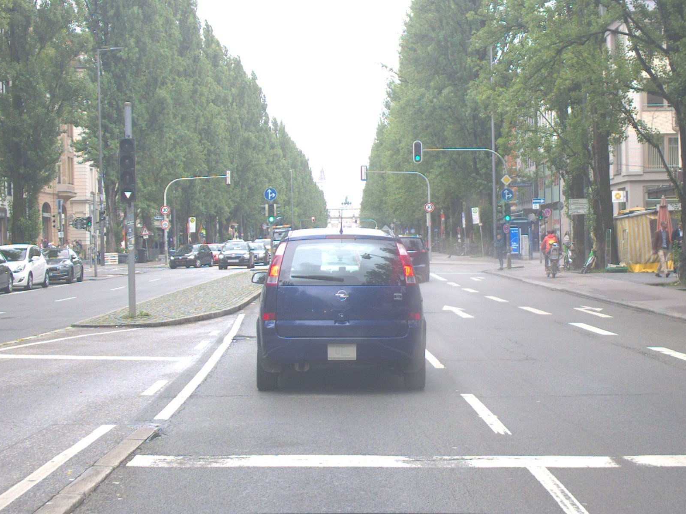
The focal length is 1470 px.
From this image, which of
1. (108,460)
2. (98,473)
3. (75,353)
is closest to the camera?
(98,473)

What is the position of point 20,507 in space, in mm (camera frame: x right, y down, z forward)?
(-1759, 1363, 8045)

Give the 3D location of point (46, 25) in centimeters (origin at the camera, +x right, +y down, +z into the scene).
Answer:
(-1485, -1155, 7366)

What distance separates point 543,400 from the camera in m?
13.6

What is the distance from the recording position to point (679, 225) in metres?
48.8

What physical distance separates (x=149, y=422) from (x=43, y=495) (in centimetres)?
374

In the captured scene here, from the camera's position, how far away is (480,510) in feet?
27.1

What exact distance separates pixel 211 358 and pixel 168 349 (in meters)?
1.60

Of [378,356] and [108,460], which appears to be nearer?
[108,460]

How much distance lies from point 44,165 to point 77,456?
6507 centimetres

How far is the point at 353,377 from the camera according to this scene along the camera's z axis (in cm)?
1357

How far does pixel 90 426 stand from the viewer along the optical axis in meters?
11.8

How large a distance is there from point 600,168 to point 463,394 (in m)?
43.9

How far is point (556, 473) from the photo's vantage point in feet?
31.2

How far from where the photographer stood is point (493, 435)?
11295 mm

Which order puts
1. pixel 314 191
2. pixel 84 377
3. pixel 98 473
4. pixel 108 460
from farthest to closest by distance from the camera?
pixel 314 191
pixel 84 377
pixel 108 460
pixel 98 473

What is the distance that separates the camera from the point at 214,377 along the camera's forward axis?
16.0 metres

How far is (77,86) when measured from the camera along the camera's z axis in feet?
241

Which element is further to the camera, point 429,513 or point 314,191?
point 314,191

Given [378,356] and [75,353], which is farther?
[75,353]

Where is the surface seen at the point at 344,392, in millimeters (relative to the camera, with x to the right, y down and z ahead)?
(12, 1297, 14141)

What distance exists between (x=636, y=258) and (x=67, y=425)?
1799 inches

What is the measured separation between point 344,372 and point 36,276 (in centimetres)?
3818
